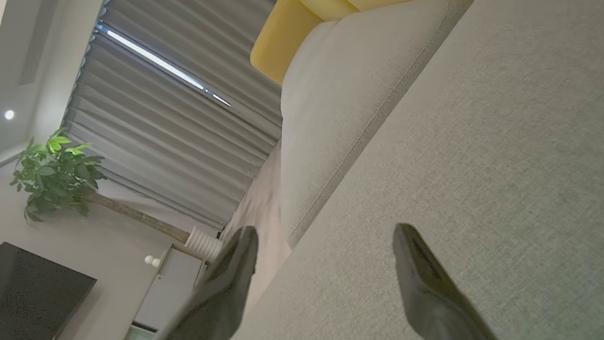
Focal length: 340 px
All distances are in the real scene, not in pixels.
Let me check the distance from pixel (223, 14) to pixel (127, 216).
The distance separating pixel (223, 14) and pixel (127, 216) is roughly 218 cm.
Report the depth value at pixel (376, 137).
From the lens, pixel (376, 137) is about 42 cm away.
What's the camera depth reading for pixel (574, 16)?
Judging by eye, pixel (574, 16) is 22 cm from the camera.
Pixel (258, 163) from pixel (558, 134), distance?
The vector from pixel (258, 163) to pixel (558, 134) has a length of 386 cm.
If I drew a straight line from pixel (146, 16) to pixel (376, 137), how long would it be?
Pixel (146, 16) and pixel (376, 137) sit about 370 cm from each other.
